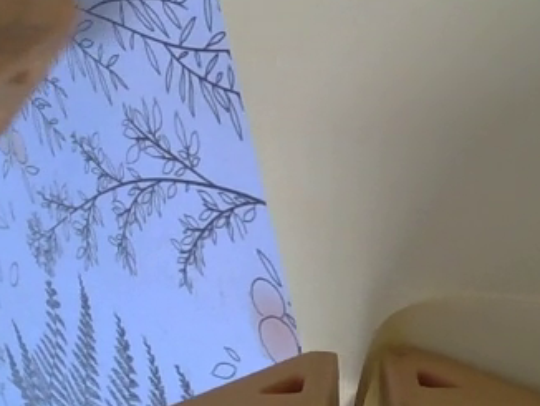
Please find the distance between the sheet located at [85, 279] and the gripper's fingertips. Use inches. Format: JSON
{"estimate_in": 4}
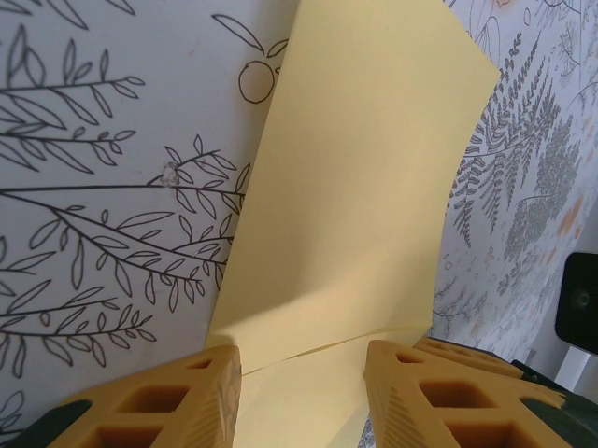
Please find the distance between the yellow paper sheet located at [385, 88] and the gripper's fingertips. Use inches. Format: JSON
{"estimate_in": 3}
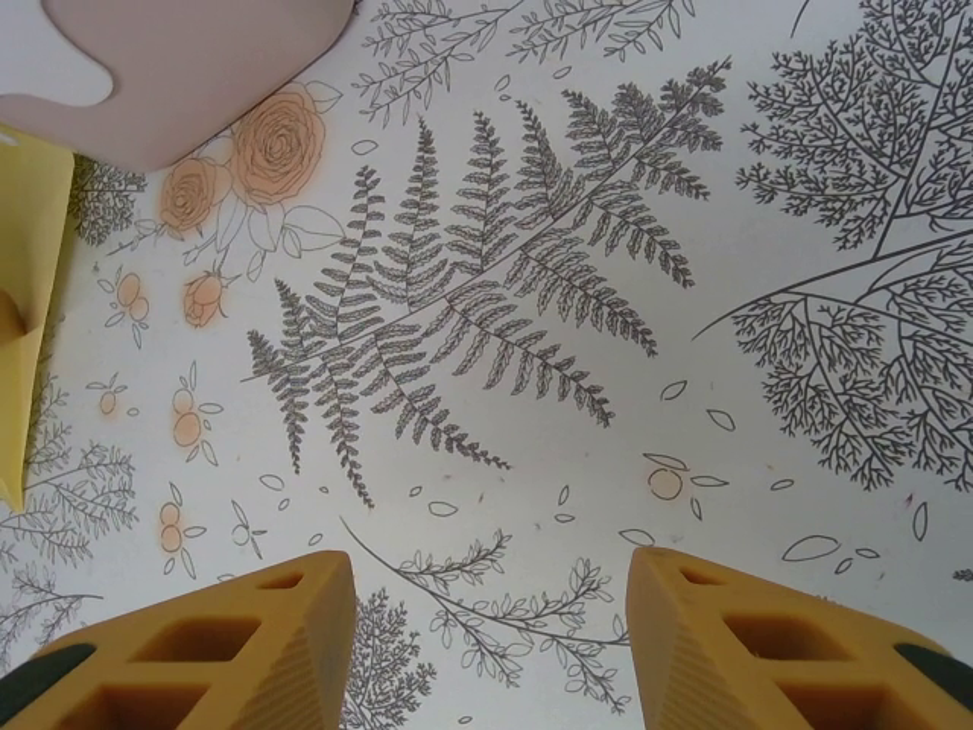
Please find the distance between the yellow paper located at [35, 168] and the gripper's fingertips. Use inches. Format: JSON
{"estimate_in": 10}
